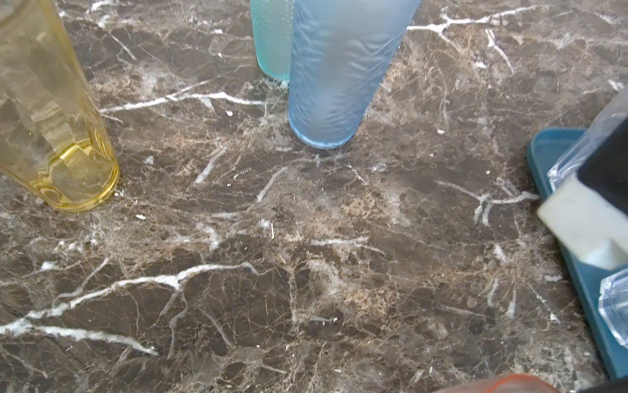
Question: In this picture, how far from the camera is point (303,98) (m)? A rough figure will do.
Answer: The depth is 0.27 m.

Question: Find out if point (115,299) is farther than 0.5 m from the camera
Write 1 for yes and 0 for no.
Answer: 0

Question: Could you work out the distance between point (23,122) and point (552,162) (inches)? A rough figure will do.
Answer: Approximately 16 in.

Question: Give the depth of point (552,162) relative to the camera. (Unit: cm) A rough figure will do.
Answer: I'd estimate 34 cm.

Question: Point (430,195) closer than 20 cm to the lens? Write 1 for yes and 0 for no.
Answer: 0

